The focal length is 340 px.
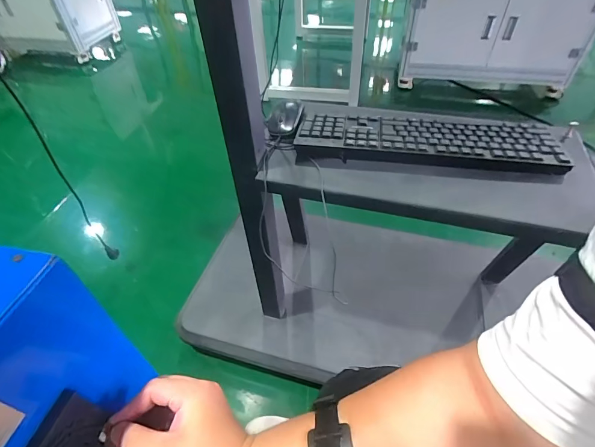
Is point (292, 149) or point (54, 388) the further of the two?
point (292, 149)

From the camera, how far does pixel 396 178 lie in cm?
55.3

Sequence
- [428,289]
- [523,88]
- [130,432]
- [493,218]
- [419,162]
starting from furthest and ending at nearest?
[523,88] → [428,289] → [419,162] → [493,218] → [130,432]

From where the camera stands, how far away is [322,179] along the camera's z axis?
0.555 metres

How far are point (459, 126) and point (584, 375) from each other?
1.626ft

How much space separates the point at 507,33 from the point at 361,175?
1735 millimetres

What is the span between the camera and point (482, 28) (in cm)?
173.4

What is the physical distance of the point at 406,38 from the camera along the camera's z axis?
6.033 ft

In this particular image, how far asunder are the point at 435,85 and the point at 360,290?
1623 millimetres

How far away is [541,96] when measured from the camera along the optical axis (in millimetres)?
1929

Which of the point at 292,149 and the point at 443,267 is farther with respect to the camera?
the point at 443,267

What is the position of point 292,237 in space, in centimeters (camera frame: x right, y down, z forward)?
(-1.7, 4.4, 107.2)

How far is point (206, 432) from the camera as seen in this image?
28.5cm

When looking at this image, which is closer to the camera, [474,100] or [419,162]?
[419,162]

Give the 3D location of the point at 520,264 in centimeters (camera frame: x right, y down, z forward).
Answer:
(55.6, 10.3, 85.5)

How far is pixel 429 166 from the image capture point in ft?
1.859

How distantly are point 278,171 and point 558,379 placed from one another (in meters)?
0.449

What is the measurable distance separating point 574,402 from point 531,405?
0.093 ft

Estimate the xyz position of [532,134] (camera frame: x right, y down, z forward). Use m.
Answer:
(0.397, -0.151, 0.580)

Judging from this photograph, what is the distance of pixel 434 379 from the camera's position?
29.2 centimetres

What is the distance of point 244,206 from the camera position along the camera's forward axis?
2.119 feet

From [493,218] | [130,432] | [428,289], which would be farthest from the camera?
[428,289]

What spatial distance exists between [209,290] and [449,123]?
2.417ft
